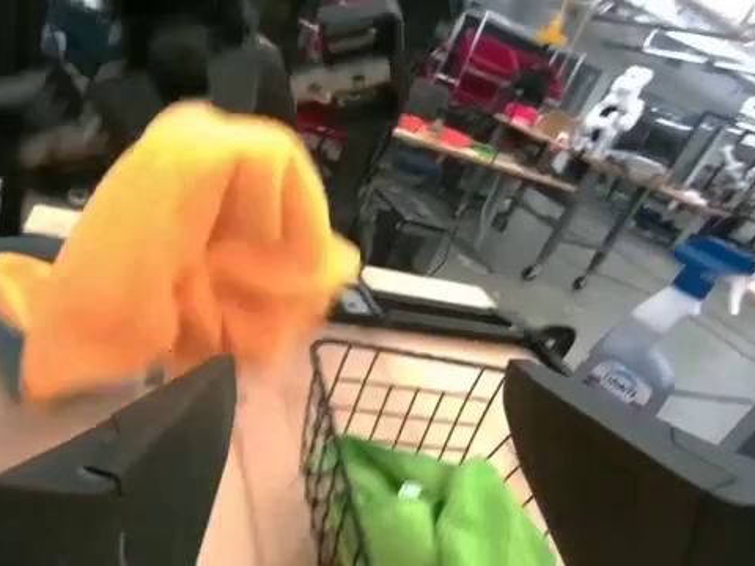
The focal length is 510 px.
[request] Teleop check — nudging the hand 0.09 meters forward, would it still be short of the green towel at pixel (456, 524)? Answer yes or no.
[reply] yes
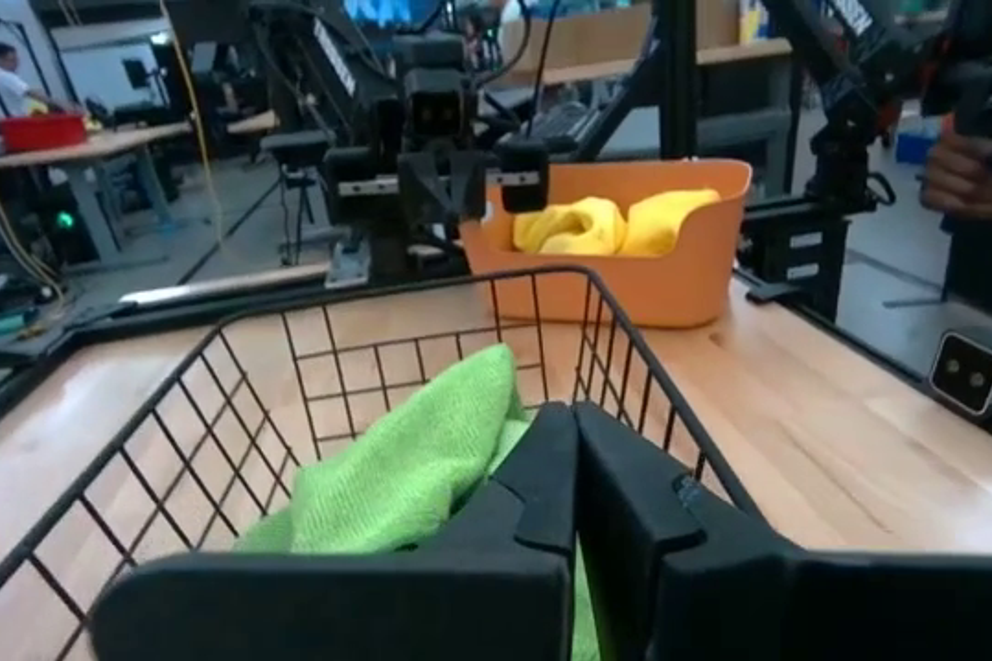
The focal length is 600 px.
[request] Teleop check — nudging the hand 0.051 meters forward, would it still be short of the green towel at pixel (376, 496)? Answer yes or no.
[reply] yes
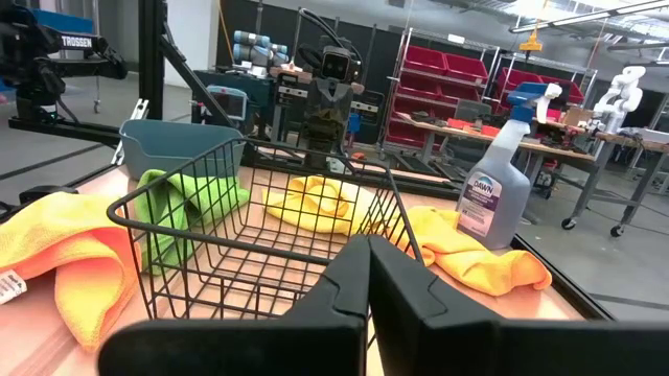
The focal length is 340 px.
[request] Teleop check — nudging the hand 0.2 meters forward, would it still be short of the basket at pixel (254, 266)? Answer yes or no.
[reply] yes
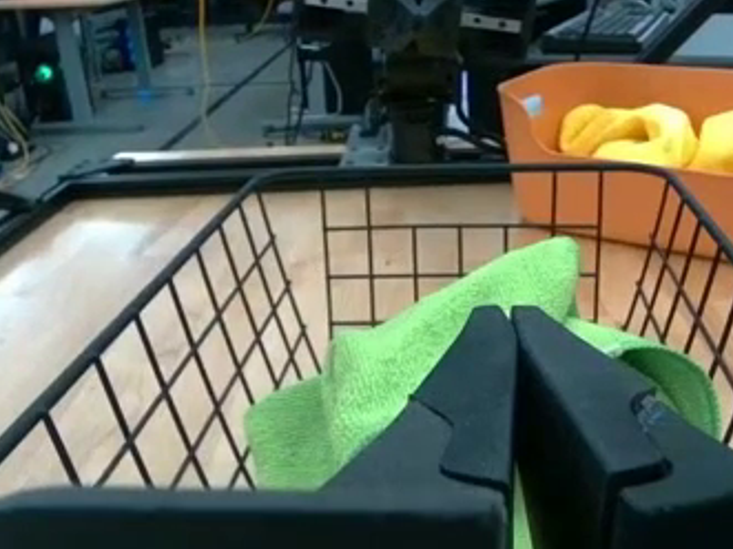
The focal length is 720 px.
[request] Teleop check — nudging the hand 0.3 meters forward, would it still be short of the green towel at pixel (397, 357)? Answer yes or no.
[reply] no
